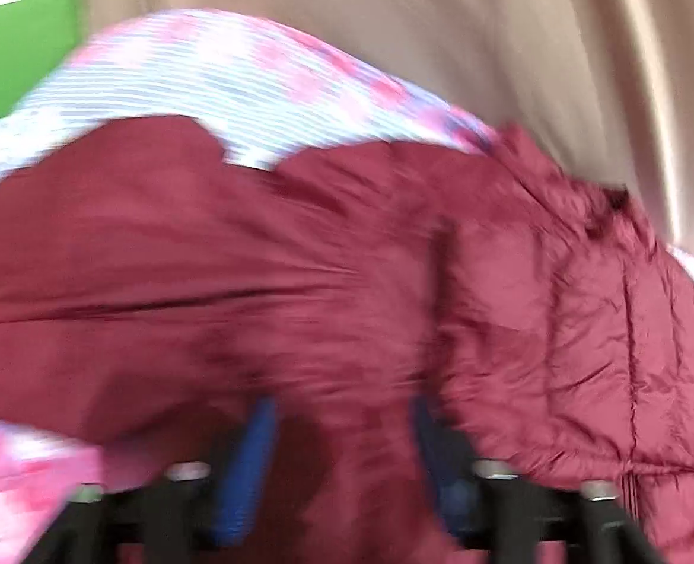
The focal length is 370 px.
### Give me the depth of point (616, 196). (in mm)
316 mm

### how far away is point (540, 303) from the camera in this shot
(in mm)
196 mm

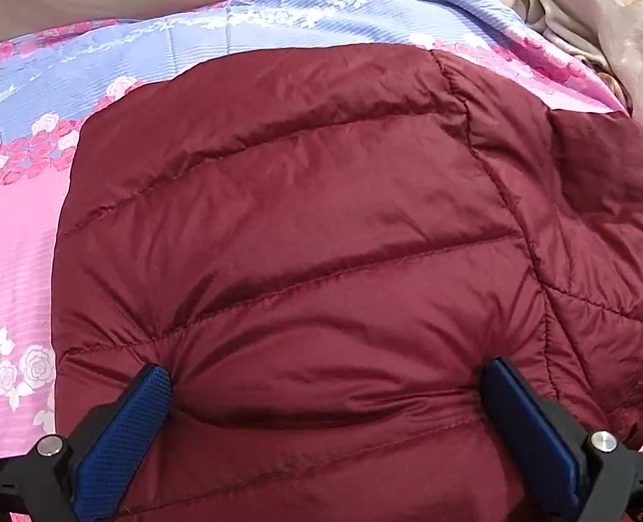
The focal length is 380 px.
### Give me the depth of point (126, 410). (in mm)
81 mm

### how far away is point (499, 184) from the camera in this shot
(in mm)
123 mm

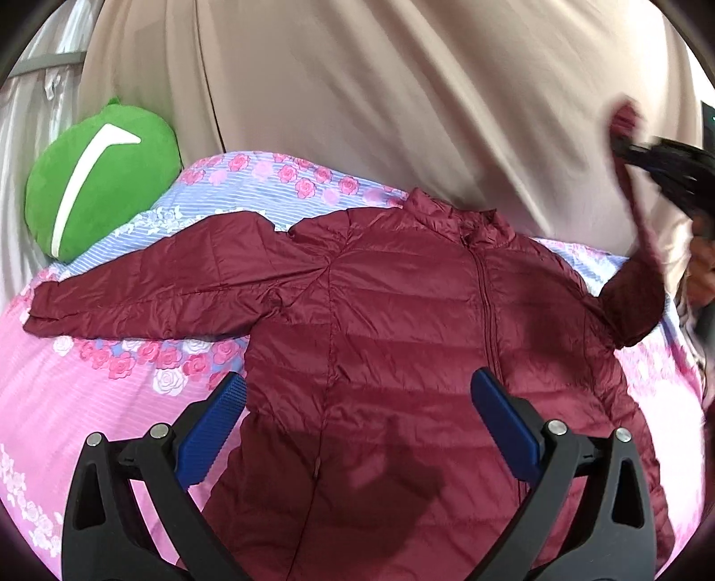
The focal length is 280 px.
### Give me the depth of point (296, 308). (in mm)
274 mm

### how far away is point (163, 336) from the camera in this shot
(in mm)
243 mm

